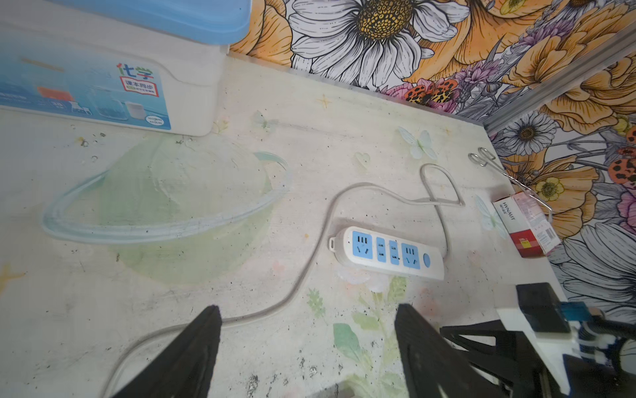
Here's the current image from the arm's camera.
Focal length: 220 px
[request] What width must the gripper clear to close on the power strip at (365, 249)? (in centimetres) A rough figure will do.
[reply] The power strip at (365, 249): about 5 centimetres.
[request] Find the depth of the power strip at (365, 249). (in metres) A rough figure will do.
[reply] Roughly 0.32 metres from the viewpoint.
